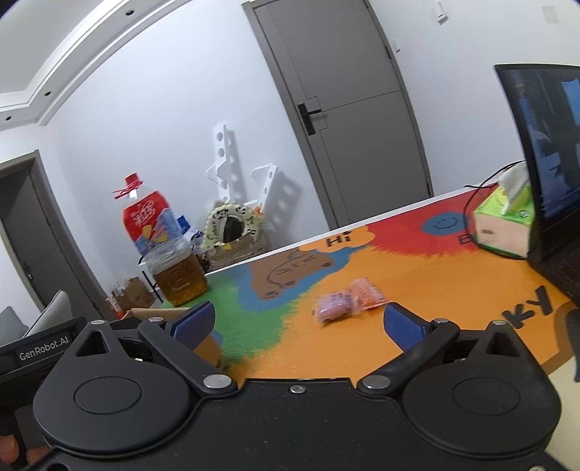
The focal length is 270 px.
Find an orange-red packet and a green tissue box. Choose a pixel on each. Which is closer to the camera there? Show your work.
Orange-red packet: pixel (366, 294), depth ≈ 33.9 cm
Green tissue box: pixel (504, 225), depth ≈ 28.9 cm
Depths: 28.9 < 33.9
Closer to the camera: green tissue box
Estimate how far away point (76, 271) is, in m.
2.15
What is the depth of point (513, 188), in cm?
26.5
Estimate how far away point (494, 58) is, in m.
0.62
